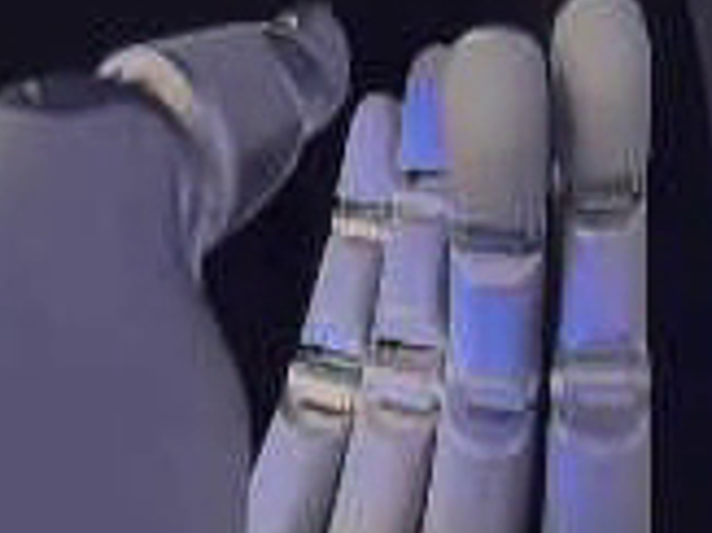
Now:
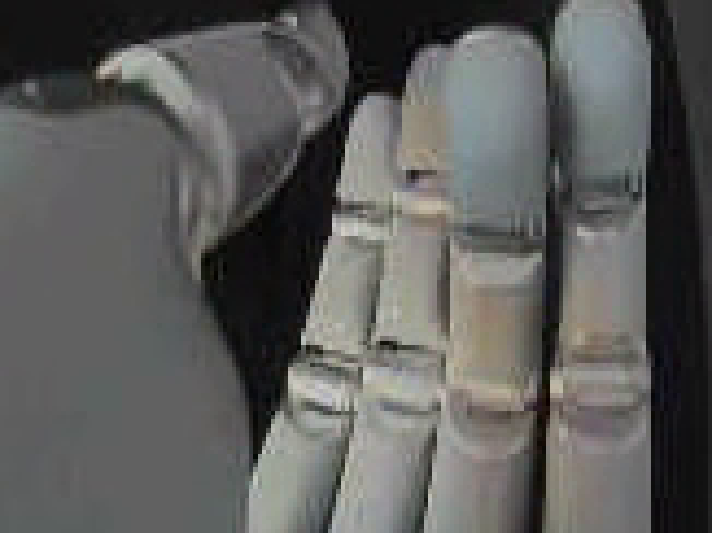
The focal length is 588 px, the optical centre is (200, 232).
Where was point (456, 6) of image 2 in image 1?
[464, 2]
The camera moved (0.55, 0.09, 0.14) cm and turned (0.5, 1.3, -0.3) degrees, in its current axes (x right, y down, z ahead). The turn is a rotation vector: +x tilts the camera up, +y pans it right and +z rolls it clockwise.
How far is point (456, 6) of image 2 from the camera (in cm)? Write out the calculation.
Same point in image 1: (464, 2)
Lens distortion: too large to triangulate
Depth ≈ 63.4 cm
